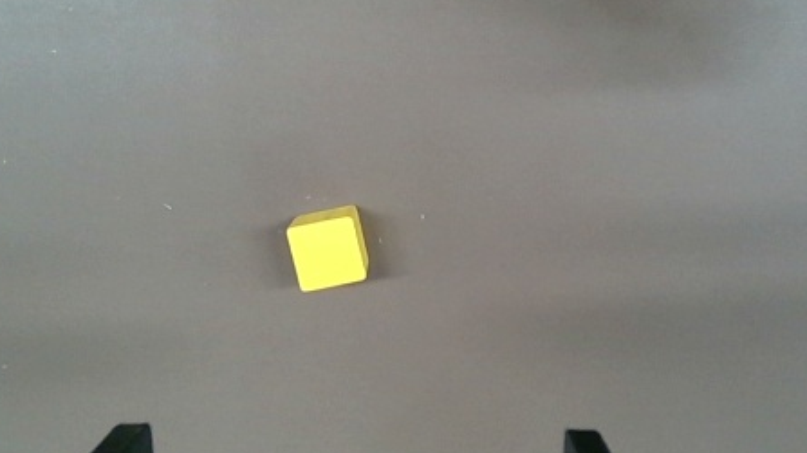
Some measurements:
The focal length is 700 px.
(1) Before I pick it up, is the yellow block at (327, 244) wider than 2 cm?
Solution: yes
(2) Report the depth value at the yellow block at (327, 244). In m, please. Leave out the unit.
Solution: 0.506
